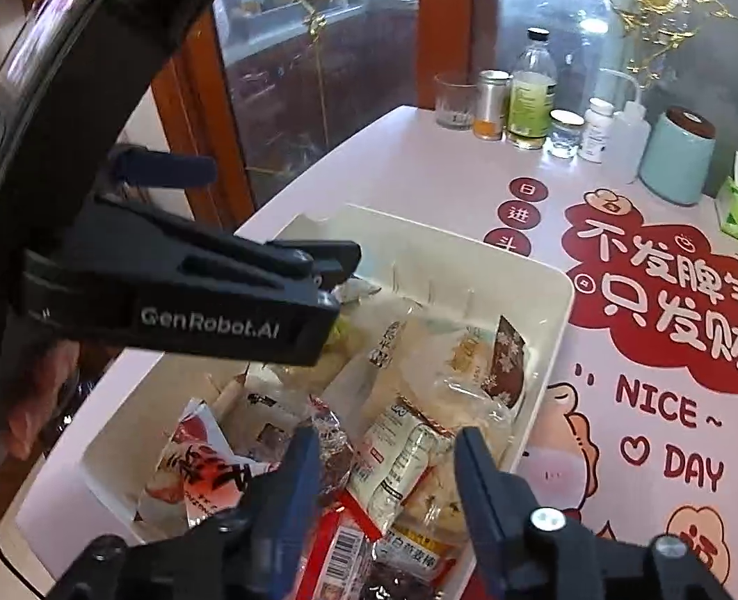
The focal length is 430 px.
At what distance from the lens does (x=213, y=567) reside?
5.9 centimetres

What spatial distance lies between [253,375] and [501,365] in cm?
19.3

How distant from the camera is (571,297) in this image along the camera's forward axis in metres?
0.29

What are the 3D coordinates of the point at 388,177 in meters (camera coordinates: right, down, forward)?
(0.026, -0.171, 0.575)

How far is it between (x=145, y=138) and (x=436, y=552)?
139.6 cm

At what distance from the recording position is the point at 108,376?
0.37 metres

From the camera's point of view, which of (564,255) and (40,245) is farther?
(564,255)

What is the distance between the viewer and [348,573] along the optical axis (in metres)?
0.22

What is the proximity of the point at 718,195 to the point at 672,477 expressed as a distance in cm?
52.2

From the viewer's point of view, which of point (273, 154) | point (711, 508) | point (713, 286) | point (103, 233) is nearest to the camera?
point (103, 233)

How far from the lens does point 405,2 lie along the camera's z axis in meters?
0.65

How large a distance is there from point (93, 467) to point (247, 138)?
1036mm

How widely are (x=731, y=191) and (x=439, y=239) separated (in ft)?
1.68

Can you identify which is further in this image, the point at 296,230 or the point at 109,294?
the point at 296,230

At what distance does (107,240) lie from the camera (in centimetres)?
8.3

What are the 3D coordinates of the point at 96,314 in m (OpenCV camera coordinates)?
(-0.057, 0.002, 0.076)

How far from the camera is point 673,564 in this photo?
0.05m

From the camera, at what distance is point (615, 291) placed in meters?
0.41

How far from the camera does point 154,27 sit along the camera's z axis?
6.6cm

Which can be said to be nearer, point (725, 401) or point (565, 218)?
point (725, 401)

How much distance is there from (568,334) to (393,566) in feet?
0.88

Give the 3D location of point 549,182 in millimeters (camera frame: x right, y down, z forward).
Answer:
(256, -171, 555)

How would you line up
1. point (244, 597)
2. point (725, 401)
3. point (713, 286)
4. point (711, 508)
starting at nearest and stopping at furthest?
point (244, 597), point (711, 508), point (725, 401), point (713, 286)
